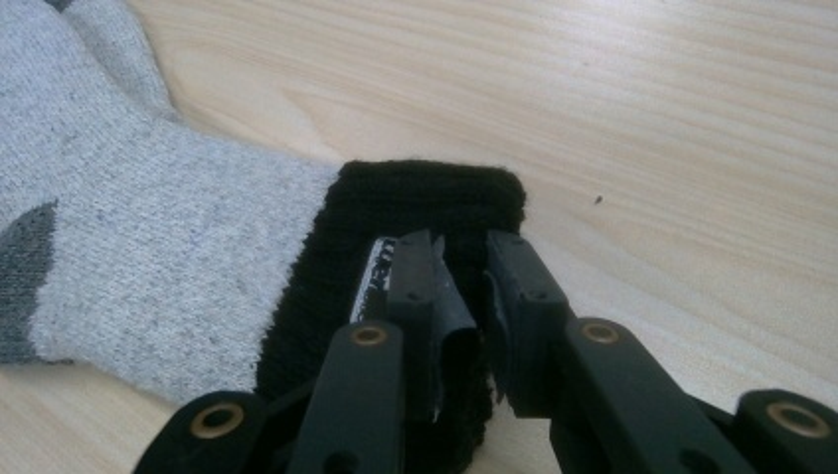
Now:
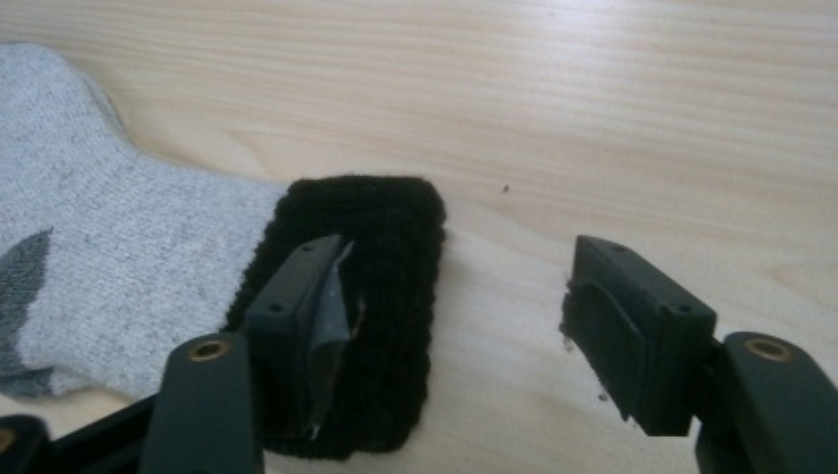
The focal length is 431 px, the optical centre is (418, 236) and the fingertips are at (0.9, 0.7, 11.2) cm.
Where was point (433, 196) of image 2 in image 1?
[521, 196]
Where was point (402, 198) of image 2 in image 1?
[486, 195]
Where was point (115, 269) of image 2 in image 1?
[136, 253]
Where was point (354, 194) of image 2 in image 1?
[427, 186]
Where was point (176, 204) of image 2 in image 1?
[206, 181]
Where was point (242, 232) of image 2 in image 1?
[286, 218]
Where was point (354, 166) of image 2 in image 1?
[425, 150]
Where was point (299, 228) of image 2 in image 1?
[358, 220]
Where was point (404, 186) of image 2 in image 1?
[488, 181]
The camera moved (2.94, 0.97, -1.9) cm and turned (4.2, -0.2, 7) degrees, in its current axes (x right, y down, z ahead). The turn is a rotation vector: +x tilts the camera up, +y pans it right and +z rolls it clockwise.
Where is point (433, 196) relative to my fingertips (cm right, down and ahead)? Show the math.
In image 1: (521, 196)
Lens distortion: small
With the camera's turn undone = (521, 196) rotated by (-4.2, 0.2, -7) degrees = (518, 215)
Parallax in x = 518 − 433 = 85 px
Pixels from centre = 518 − 418 = 100 px
Depth = (focal length × move right − pixels from centre × move ahead) ÷ parallax = (431 × 2.94 − 100 × (-1.9)) ÷ 85 = (1267.14 − (-190)) ÷ 85 = 1457.14 ÷ 85 = 17.1 cm
Right of the camera = (x − centre x) × depth ÷ focal length = (433 − 418) × 17.1 ÷ 431 = 0.6 cm
Down from the camera = (y − centre y) × depth ÷ focal length = (196 − 236) × 17.1 ÷ 431 = -1.6 cm
From the fingertips = (right, down, depth) − fingertips = (0.6, -1.6, 17.1) − (0.9, 0.7, 11.2) = (-0.3, -2.3, 5.9) cm
Would the fingertips close on that exact spot? no
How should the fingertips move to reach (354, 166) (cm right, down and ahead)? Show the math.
In image 1: (425, 150)
Lens distortion: small
With the camera's turn undone = (425, 150) rotated by (-4.2, 0.2, -7) degrees = (418, 182)
Parallax in x = 418 − 354 = 64 px
Pixels from centre = 418 − 418 = 0 px
Depth = (focal length × move right − pixels from centre × move ahead) ÷ parallax = (431 × 2.94 − 0 × (-1.9)) ÷ 64 = (1267.14 − 0) ÷ 64 = 1267.14 ÷ 64 = 19.8 cm
Right of the camera = (x − centre x) × depth ÷ focal length = (354 − 418) × 19.8 ÷ 431 = -2.9 cm
Down from the camera = (y − centre y) × depth ÷ focal length = (166 − 236) × 19.8 ÷ 431 = -3.2 cm
From the fingertips = (right, down, depth) − fingertips = (-2.9, -3.2, 19.8) − (0.9, 0.7, 11.2) = (-3.8, -3.9, 8.6) cm
Would the fingertips close on that exact spot? no
